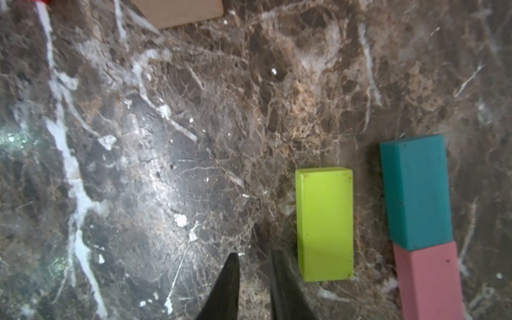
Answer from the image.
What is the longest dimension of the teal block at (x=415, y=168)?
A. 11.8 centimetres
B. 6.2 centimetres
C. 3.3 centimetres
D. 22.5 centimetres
B
